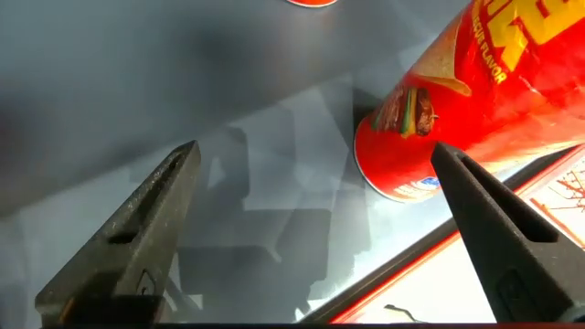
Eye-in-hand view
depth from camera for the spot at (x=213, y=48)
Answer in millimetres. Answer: Looks like 195 mm.
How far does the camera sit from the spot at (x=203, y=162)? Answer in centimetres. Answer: It's 17 cm away.
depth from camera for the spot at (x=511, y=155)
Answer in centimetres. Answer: I'd say 11 cm.
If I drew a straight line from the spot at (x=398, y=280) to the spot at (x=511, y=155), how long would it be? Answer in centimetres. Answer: My estimate is 10 cm.
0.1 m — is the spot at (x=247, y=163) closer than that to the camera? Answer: No
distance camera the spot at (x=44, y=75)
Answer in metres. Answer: 0.17 m from the camera.
